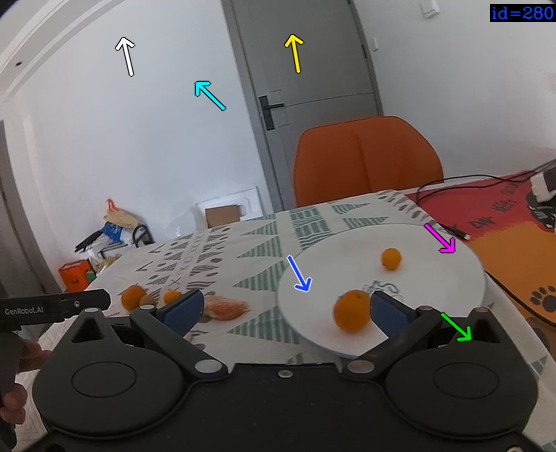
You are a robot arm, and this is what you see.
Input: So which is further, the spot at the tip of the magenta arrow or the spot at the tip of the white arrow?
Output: The spot at the tip of the white arrow.
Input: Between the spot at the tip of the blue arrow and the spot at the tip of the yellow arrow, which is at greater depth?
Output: The spot at the tip of the yellow arrow.
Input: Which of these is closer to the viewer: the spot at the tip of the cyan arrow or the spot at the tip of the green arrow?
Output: The spot at the tip of the green arrow.
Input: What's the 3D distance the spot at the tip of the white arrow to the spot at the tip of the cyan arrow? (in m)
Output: 0.82 metres.
